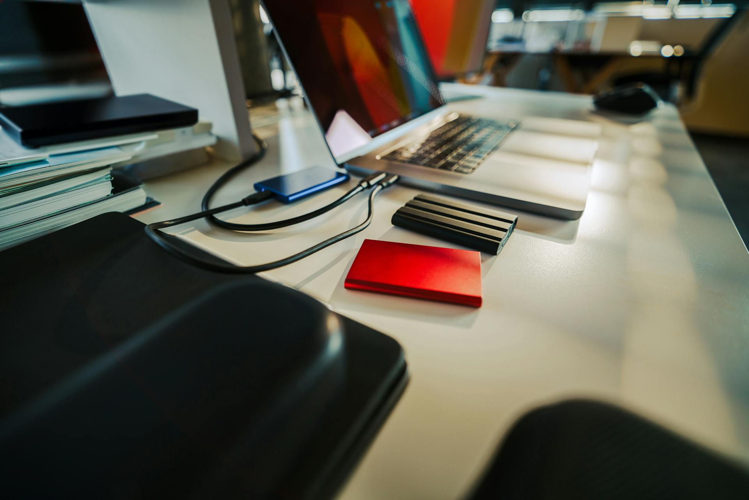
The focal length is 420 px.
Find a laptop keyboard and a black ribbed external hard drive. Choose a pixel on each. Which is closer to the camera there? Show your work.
Laptop keyboard: pixel (455, 145), depth ≈ 43.1 cm
Black ribbed external hard drive: pixel (456, 223), depth ≈ 29.7 cm
Depths: 29.7 < 43.1
Answer: black ribbed external hard drive
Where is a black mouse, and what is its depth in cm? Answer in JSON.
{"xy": [627, 99], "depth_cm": 64.0}
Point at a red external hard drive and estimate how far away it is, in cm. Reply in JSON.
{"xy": [417, 271], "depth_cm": 25.4}
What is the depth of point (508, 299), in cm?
24.6
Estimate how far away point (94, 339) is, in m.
0.214
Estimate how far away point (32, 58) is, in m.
0.521
